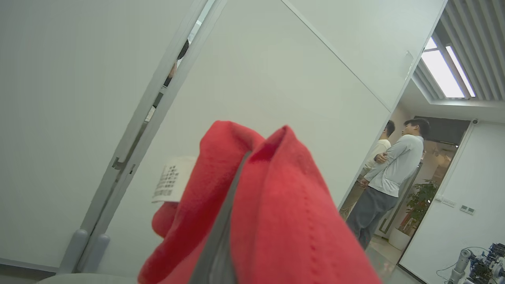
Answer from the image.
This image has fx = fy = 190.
[request] Express the location of the clothing relative to the camera as a 3D vector in millimetres, with the axes being x right, y down, z forward.
[reply] (1162, 567, 1778)
